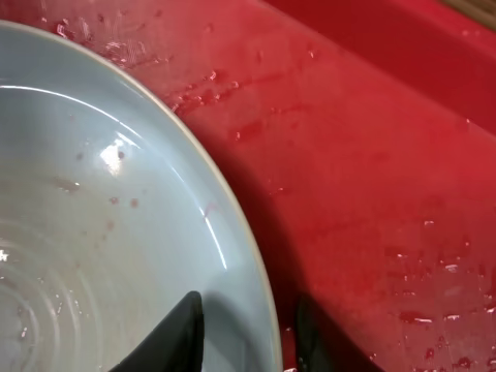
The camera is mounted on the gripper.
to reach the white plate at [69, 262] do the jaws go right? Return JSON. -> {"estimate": false}
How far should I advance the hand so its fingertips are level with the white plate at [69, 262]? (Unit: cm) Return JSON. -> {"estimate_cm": 1.1}
